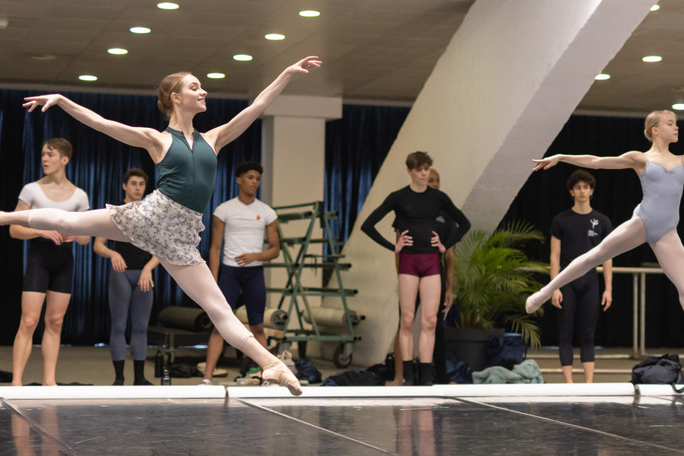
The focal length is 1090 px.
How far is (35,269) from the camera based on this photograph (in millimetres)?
6072

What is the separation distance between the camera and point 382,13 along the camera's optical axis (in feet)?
29.7

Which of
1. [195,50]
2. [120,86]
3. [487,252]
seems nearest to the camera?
[487,252]

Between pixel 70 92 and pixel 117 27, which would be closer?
pixel 117 27

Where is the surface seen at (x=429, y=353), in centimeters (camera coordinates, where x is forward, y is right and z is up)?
(710, 57, -82)

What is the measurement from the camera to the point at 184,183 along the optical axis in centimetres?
415

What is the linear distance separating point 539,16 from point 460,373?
103 inches

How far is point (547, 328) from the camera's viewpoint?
1417 cm

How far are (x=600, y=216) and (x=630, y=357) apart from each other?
514cm

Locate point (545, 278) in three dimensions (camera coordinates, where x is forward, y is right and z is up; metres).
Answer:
(14.15, 2.67, -0.66)

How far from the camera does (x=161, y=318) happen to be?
11.8m

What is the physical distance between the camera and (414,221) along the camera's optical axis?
722cm

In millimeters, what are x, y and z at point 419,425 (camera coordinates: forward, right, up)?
(4433, 318, -809)

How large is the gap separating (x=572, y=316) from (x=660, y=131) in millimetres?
2029

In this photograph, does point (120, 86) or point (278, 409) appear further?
point (120, 86)

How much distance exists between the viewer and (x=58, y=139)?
5881 millimetres

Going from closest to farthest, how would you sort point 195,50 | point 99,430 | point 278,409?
1. point 99,430
2. point 278,409
3. point 195,50

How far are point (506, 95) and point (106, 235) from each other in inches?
172

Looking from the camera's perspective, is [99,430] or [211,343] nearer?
[99,430]

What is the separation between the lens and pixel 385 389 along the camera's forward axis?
5.46 m

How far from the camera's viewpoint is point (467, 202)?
860 centimetres

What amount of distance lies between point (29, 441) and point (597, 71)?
4.93 metres

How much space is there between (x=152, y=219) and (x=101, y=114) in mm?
10014
